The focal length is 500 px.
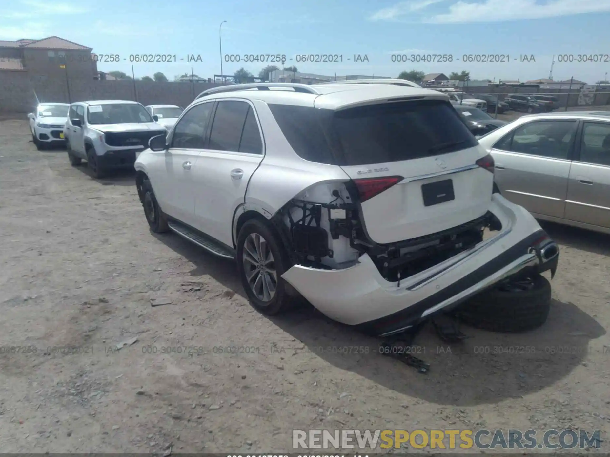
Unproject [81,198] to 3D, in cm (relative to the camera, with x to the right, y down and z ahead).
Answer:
(-424, -58, 952)

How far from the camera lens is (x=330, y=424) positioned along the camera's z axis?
118 inches

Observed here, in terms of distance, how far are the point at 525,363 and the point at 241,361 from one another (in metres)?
2.04

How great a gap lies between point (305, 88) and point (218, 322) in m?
2.10

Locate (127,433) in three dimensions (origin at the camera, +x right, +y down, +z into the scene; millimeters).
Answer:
(-1046, 1209, 2951)

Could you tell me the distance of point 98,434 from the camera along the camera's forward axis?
295cm

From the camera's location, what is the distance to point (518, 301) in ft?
12.7

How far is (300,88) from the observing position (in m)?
4.22

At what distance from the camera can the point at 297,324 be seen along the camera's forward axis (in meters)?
4.23

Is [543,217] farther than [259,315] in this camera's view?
Yes

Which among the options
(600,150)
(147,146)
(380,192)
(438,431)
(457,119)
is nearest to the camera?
(438,431)

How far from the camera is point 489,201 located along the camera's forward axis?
4235 millimetres

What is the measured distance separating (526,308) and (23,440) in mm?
3550

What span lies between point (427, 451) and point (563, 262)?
3592 mm

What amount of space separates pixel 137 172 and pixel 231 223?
3023mm

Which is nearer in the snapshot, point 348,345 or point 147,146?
point 348,345

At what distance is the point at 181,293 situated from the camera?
4927mm

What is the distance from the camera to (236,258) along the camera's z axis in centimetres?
458

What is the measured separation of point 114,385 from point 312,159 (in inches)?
82.9

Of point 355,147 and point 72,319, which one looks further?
point 72,319

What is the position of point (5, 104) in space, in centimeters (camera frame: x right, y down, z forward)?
(-1932, -802, 3239)

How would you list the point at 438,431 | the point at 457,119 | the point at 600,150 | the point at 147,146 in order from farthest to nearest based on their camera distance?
the point at 147,146, the point at 600,150, the point at 457,119, the point at 438,431

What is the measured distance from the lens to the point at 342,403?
319cm
